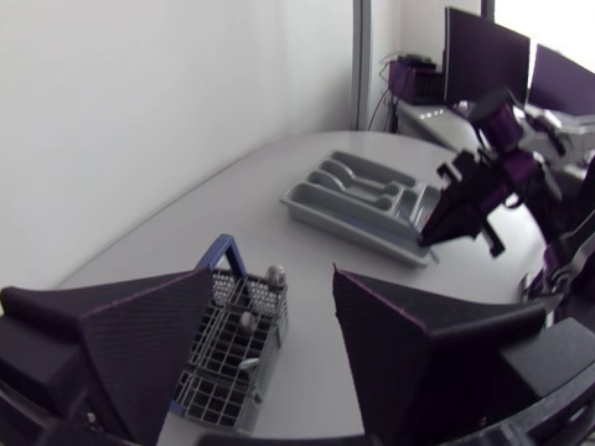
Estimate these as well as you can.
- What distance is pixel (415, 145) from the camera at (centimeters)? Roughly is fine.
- From the lens, pixel (415, 145) is about 95 cm away.
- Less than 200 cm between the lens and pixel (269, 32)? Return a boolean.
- True
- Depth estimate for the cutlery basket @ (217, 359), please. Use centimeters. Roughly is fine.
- In camera coordinates, the cutlery basket @ (217, 359) has a depth of 31 cm.
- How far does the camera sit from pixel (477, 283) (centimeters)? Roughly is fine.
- The camera's distance to pixel (477, 283) comes out to 50 cm.
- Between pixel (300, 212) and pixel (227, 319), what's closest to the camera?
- Out of pixel (300, 212) and pixel (227, 319), closest to the camera is pixel (227, 319).
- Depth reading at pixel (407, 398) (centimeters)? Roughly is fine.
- The camera's distance to pixel (407, 398) comes out to 5 cm.
